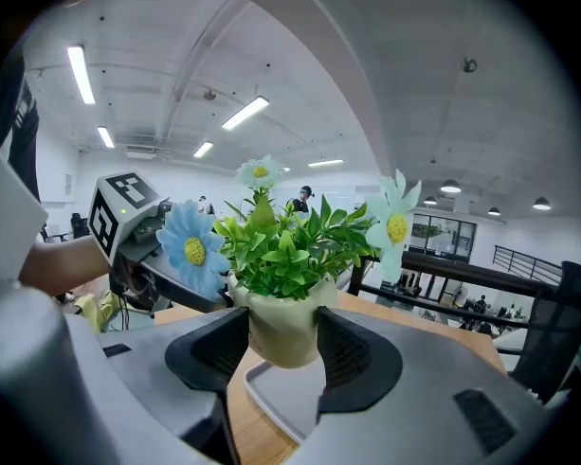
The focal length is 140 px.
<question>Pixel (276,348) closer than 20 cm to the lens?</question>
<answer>Yes</answer>
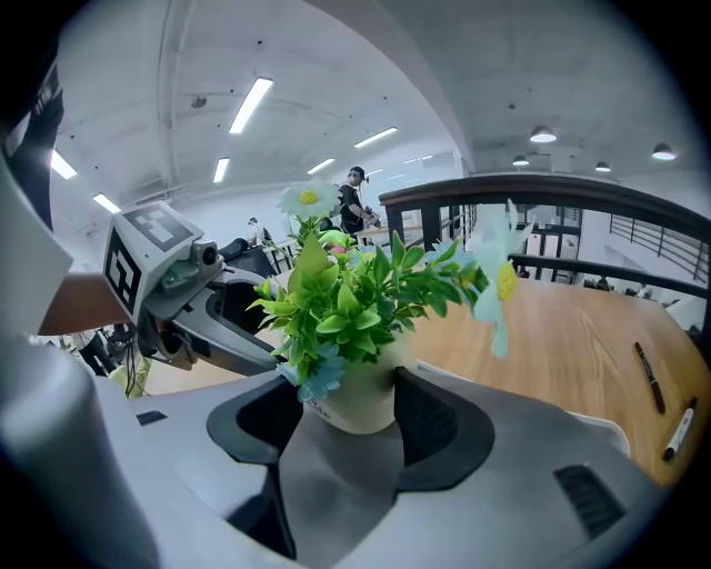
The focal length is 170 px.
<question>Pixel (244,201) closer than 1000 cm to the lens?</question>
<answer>Yes</answer>
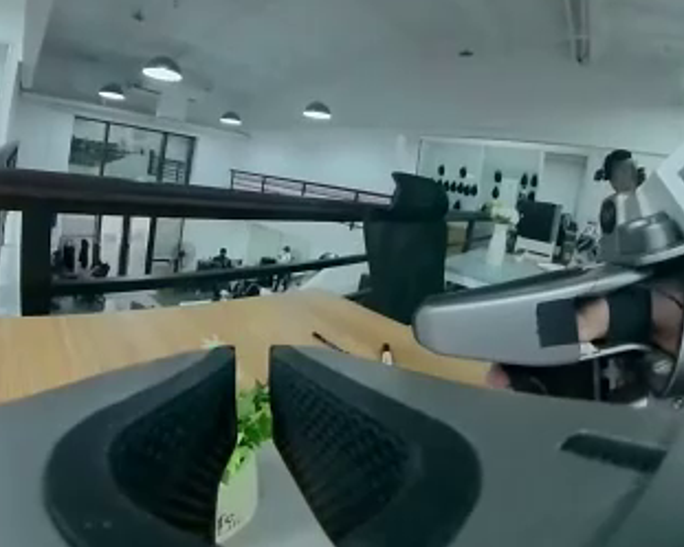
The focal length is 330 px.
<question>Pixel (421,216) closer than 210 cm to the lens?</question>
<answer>Yes</answer>
